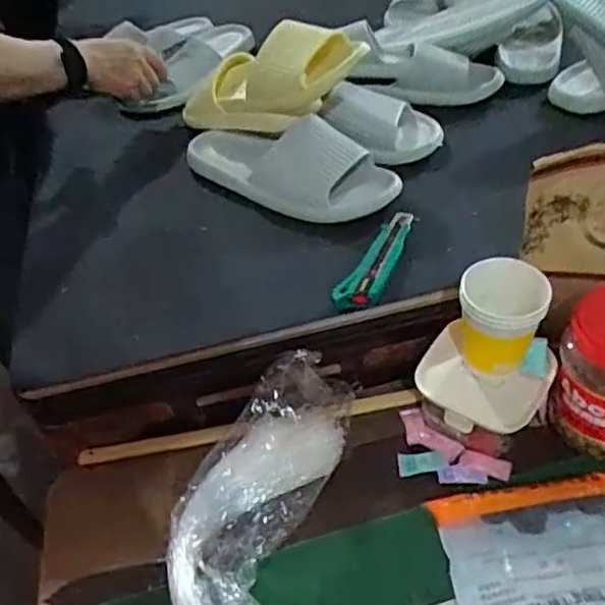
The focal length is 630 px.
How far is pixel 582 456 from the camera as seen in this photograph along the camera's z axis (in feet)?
1.905

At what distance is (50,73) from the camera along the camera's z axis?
0.735m

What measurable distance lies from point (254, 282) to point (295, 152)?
17.1 cm

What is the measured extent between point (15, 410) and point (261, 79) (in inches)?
43.65

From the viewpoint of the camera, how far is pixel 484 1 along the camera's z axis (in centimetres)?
100.1

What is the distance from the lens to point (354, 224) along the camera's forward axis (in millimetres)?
706

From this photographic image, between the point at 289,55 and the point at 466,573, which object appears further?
the point at 289,55

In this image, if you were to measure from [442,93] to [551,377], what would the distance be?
1.627ft

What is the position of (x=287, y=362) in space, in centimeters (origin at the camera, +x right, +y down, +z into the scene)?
(-1.4, 5.5, 58.9)

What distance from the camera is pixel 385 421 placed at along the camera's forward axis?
644 mm

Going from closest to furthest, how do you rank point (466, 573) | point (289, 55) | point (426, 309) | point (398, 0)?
point (466, 573)
point (426, 309)
point (289, 55)
point (398, 0)

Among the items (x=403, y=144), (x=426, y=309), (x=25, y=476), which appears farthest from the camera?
(x=25, y=476)

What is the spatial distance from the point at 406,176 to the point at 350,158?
0.078 meters

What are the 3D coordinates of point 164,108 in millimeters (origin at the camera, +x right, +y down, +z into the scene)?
(-211, -297, 972)

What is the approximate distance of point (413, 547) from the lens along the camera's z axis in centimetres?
53.6

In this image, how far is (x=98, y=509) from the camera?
0.591 m

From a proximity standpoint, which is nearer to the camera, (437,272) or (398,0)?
(437,272)

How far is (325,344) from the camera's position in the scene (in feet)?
2.065

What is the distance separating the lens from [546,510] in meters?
0.536

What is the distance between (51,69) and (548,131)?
2.051 feet

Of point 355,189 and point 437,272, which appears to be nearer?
point 437,272

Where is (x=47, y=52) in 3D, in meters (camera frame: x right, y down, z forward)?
(-0.300, -0.294, 0.747)

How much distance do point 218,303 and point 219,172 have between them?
20.4 centimetres
